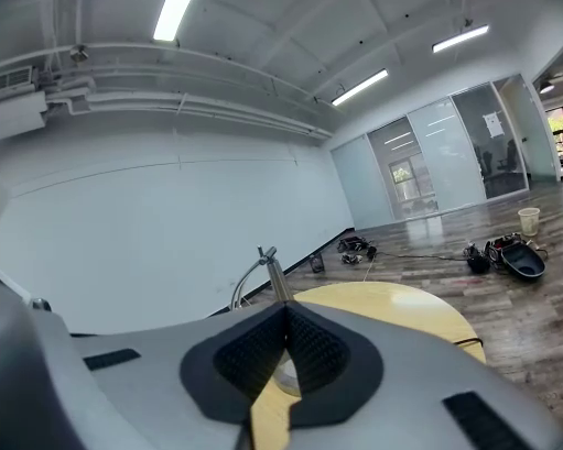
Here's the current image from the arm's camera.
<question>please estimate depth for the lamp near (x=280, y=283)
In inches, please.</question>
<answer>10.3 inches from the camera.</answer>
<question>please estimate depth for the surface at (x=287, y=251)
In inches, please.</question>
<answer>119.8 inches from the camera.</answer>
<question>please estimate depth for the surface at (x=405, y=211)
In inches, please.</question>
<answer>137.9 inches from the camera.</answer>
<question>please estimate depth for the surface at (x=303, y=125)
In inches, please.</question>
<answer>130.3 inches from the camera.</answer>
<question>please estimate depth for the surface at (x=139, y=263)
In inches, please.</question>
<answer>62.2 inches from the camera.</answer>
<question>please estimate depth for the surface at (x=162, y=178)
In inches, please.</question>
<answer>75.2 inches from the camera.</answer>
